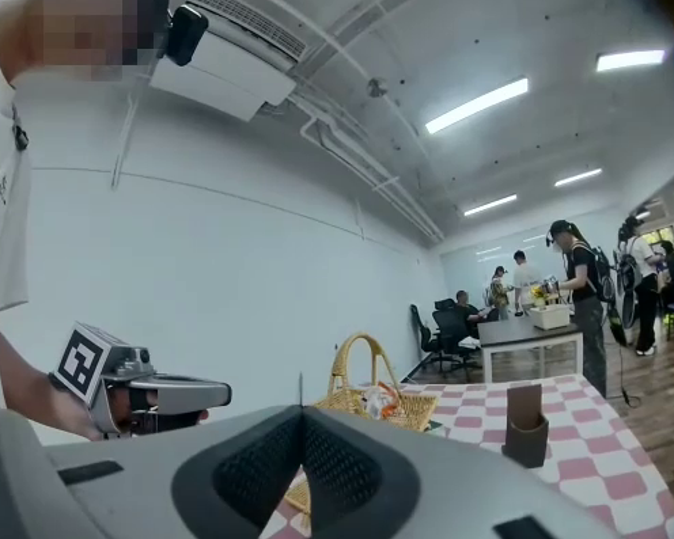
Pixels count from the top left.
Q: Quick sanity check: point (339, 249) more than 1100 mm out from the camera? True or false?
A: True
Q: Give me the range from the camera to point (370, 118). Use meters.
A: 2.534 m
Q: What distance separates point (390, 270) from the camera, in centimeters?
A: 306.8 cm
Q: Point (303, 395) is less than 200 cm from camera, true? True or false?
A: True
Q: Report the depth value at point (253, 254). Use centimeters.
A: 135.4 cm
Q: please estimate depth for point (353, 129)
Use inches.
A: 87.4 in
